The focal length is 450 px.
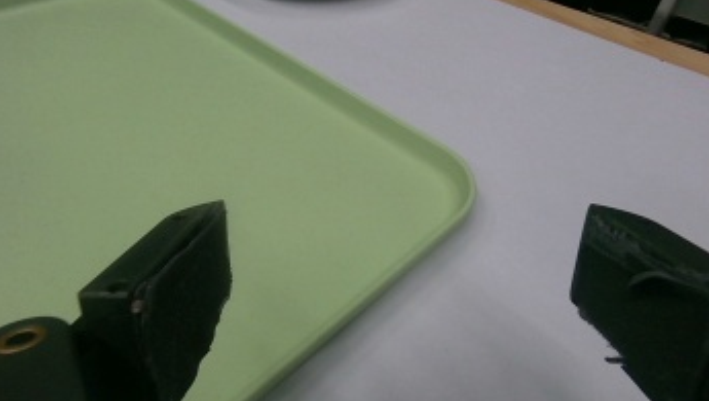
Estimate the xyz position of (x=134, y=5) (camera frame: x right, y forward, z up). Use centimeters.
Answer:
(-17.8, 36.3, 15.8)

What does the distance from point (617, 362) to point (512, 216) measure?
78 mm

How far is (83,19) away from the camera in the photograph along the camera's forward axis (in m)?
0.34

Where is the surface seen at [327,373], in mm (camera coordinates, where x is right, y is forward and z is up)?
(-10, 159, -62)

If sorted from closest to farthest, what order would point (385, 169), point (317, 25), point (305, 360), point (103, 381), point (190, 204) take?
point (103, 381)
point (305, 360)
point (190, 204)
point (385, 169)
point (317, 25)

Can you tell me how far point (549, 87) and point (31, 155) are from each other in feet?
1.03

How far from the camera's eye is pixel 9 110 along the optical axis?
0.26 meters

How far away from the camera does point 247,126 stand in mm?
257

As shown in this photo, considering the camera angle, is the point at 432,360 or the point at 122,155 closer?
the point at 432,360

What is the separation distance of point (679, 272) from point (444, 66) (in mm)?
274

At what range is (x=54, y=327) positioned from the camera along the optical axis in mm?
64

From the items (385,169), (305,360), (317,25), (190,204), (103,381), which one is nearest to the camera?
(103,381)

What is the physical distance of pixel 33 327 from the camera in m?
0.06

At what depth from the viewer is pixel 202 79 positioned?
0.29m

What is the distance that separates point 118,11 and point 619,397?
0.41 m

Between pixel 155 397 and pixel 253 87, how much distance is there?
0.24 m

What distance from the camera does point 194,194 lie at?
0.717ft

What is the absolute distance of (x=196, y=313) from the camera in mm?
78

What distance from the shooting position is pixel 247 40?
31.0 cm

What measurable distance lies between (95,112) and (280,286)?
0.17 m

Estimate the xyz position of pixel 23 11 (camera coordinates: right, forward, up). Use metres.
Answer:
(-0.255, 0.345, 0.146)

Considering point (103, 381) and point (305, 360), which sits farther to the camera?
point (305, 360)

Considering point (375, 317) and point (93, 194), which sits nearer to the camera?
point (375, 317)
